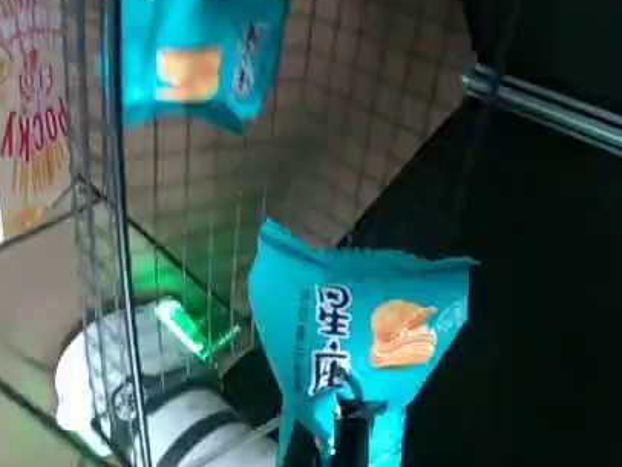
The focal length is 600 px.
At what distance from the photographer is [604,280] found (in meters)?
0.746

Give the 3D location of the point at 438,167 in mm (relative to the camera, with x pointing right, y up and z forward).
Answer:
(204, 105, 930)

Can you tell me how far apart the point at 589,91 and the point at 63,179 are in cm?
72.4

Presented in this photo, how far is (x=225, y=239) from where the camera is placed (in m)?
0.754

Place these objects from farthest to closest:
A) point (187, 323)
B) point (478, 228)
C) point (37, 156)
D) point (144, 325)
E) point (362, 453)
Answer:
point (478, 228) → point (187, 323) → point (144, 325) → point (37, 156) → point (362, 453)

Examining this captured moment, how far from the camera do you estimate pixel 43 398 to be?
2.249 ft

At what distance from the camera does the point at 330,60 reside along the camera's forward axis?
736mm

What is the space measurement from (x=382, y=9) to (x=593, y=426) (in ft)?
1.913

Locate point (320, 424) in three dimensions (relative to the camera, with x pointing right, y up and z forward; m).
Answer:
(0.003, -0.045, 0.141)

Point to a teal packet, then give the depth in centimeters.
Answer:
(362, 328), 14.9 centimeters

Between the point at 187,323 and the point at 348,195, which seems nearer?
the point at 187,323

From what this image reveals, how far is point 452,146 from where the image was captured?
935mm

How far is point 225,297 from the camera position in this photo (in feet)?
2.625

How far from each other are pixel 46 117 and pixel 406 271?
0.947 feet

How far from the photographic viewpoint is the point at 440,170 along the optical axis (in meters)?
0.927

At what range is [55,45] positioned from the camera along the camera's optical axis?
362 millimetres

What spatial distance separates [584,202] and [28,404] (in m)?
0.738
